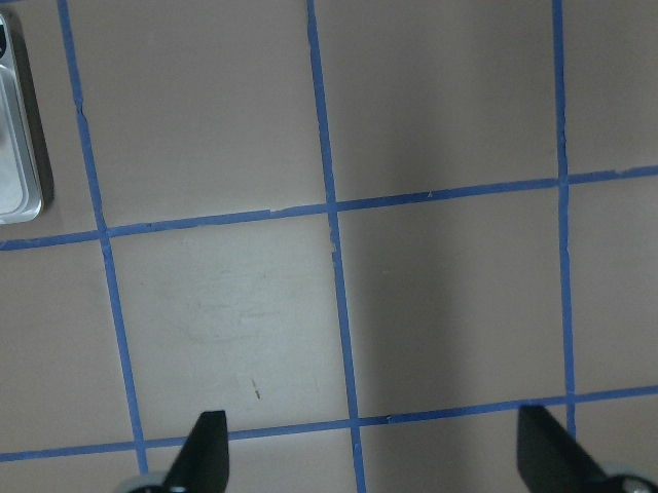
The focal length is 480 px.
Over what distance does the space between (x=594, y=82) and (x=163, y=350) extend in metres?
0.527

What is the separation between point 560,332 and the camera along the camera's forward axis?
0.515 meters

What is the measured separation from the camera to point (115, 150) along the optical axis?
0.485 m

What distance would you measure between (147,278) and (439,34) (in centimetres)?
38.9

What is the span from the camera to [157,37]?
0.469 m

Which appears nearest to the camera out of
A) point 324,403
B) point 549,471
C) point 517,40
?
point 549,471

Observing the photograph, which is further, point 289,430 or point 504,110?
point 289,430

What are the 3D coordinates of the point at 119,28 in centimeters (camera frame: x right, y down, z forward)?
(-20.8, -21.7, 46.8)

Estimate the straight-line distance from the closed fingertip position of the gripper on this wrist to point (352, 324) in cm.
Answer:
35.3

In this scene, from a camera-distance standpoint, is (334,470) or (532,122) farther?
(334,470)

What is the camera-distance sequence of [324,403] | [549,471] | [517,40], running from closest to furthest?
[549,471]
[517,40]
[324,403]

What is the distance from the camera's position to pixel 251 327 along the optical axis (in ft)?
1.683

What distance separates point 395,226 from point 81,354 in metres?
0.365

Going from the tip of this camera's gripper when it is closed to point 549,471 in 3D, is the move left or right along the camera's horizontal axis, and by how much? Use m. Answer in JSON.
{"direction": "right", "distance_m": 0.044}

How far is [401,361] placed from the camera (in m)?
0.519

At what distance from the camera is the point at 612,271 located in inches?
19.92

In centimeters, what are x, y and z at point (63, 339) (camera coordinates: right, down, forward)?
(-29.0, 9.8, 51.4)

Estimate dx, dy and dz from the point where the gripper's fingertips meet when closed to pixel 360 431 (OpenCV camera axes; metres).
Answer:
(0.019, 0.147, 0.371)

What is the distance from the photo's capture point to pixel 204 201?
0.493 meters

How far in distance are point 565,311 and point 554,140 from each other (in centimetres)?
18.2

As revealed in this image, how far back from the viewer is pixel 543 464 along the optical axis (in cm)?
12.7

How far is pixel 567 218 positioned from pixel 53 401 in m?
0.587

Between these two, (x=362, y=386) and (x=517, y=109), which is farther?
(x=362, y=386)

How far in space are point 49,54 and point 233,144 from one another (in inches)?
7.89

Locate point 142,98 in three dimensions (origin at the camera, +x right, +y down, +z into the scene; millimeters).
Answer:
(-190, -151, 478)

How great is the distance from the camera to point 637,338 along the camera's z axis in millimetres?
517

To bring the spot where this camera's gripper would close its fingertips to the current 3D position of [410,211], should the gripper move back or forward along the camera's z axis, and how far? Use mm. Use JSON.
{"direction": "forward", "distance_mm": 335}
